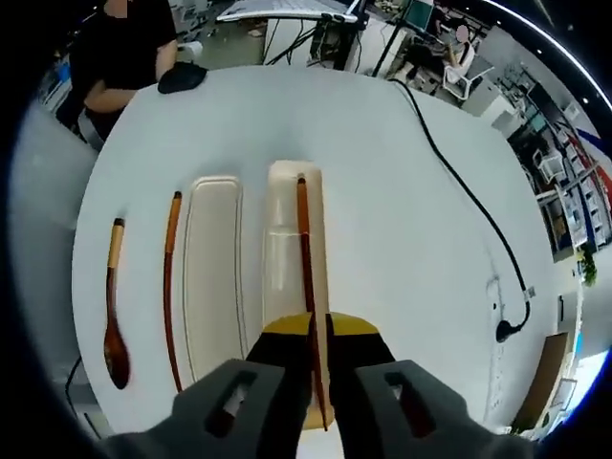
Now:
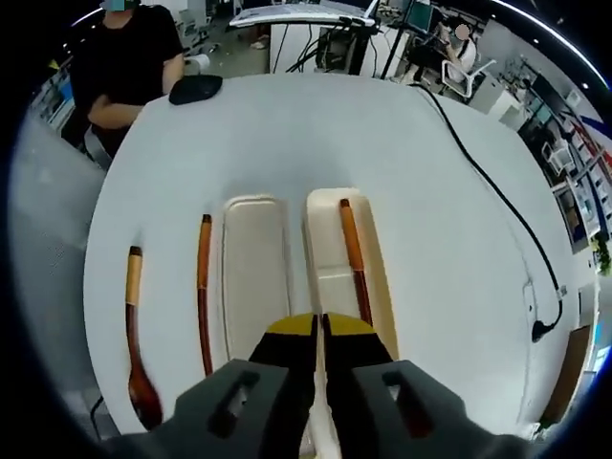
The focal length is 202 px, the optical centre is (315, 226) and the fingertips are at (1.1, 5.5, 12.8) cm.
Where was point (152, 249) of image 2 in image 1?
[132, 221]
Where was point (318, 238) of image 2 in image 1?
[274, 205]
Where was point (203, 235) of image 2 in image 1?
[173, 209]
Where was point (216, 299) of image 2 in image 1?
[179, 262]
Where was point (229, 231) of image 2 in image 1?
[194, 207]
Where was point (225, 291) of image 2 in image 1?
[187, 256]
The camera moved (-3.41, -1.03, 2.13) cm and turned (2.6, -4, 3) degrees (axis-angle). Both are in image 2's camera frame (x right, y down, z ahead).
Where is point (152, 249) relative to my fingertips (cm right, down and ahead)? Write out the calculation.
In image 1: (132, 221)
Lens distortion: too large to triangulate
Depth by eye ≈ 14.6 cm
Right of the camera ≈ -15.6 cm
Down from the camera ≈ 2.2 cm
From the fingertips = (right, down, depth) − fingertips = (-15.6, 2.2, 14.6) − (1.1, 5.5, 12.8) = (-16.7, -3.3, 1.8) cm
Between the fingers? no
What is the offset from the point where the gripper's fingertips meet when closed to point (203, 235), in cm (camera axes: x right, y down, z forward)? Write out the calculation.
In image 1: (173, 209)
Lens distortion: too large to triangulate
Depth by eye ≈ 15.2 cm
Right of the camera ≈ -9.5 cm
Down from the camera ≈ 0.8 cm
From the fingertips = (right, down, depth) − fingertips = (-9.5, 0.8, 15.2) − (1.1, 5.5, 12.8) = (-10.6, -4.7, 2.4) cm
Between the fingers? no
